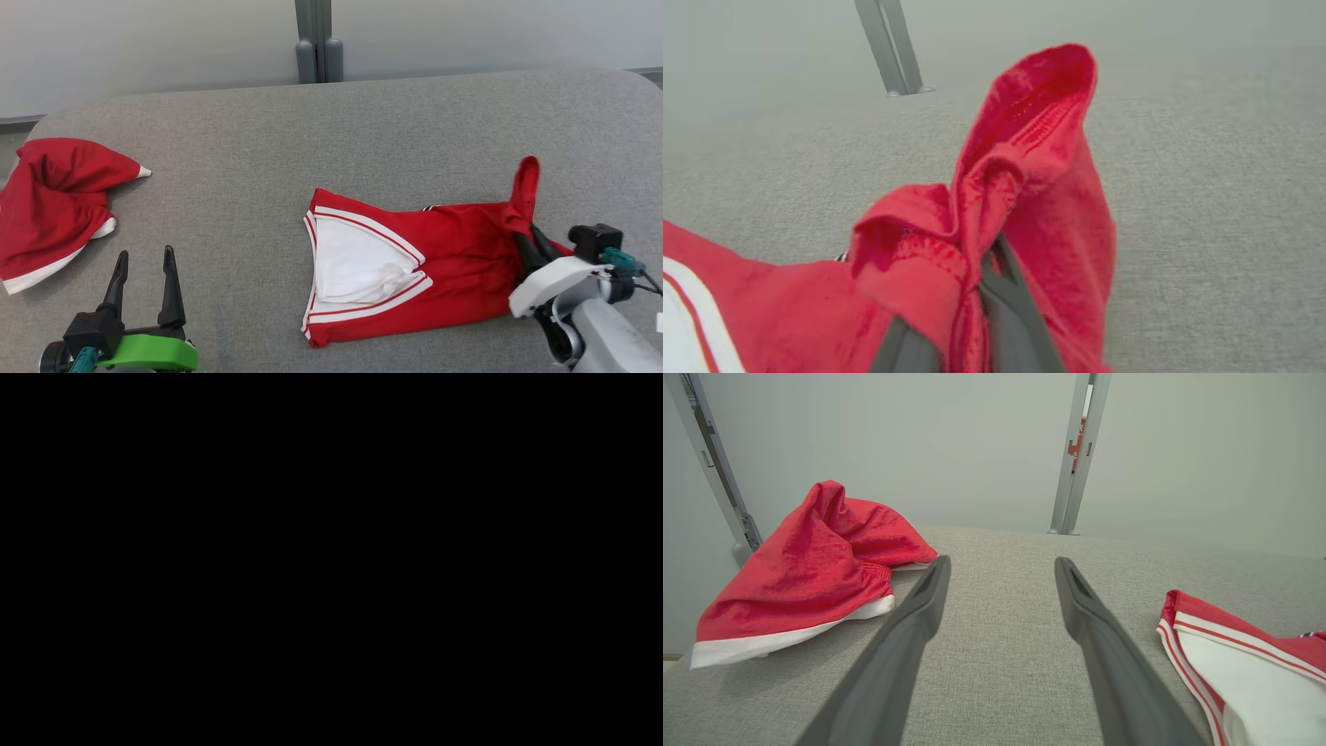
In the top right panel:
> Range to the surface at (808, 227)? (in centimetres) Just the number.
24.5
> Range to the surface at (1220, 286)? (in centimetres) Just the number.
18.2
> Range to the surface at (1249, 182)? (in centimetres) Just the number.
23.1
> Range to the surface at (1186, 13)? (in centimetres) Just the number.
64.2
> Range to the surface at (1131, 355)? (in centimetres) Just the number.
16.3
